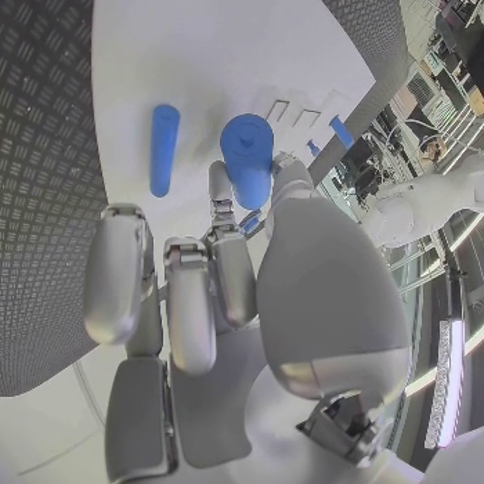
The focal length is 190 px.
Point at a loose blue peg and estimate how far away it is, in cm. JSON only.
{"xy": [163, 147], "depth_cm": 8.6}
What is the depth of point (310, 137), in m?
0.261
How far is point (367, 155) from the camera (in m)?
1.705
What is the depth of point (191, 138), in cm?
11.8
